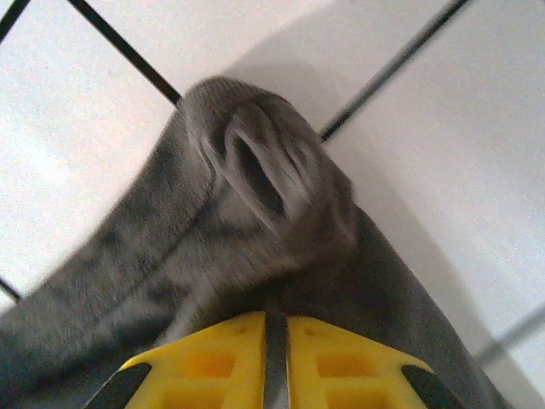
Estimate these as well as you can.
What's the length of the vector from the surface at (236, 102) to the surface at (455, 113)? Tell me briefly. ~6.9 centimeters
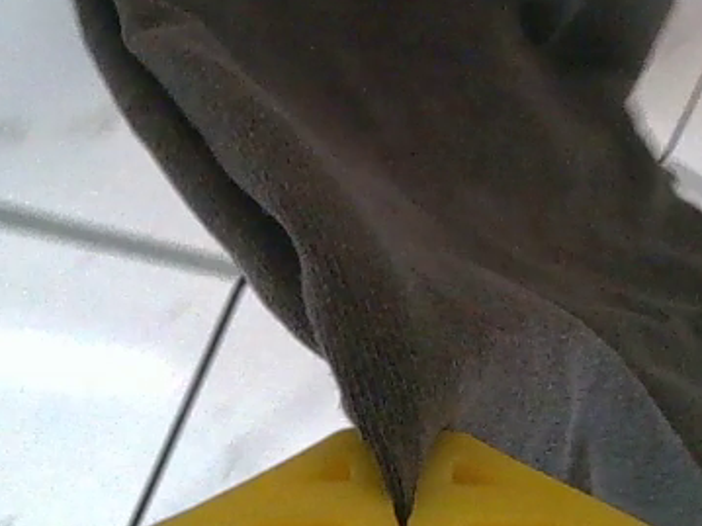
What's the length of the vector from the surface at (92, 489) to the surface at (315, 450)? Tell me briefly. ~19.1 centimeters
